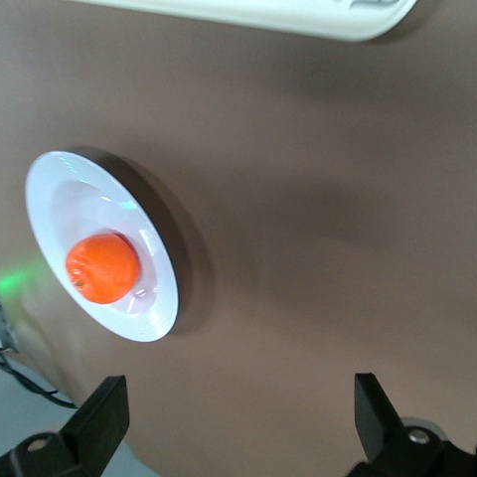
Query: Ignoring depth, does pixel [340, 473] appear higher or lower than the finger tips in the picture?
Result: Pixel [340, 473] is lower in the picture.
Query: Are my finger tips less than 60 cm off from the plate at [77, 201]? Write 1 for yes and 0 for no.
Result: 1
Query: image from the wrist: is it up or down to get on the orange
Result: Move the hand up.
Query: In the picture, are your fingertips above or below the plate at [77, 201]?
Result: The fingertips appear below the plate at [77, 201] in the picture.
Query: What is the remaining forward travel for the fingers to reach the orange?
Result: That'd be 22.0 cm.
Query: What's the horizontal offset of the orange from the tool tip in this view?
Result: Roughly 15.0 cm to the left.
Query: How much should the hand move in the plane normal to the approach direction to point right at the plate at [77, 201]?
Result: It's 19.2 cm to the left and 7.2 cm up in the gripper's frame.
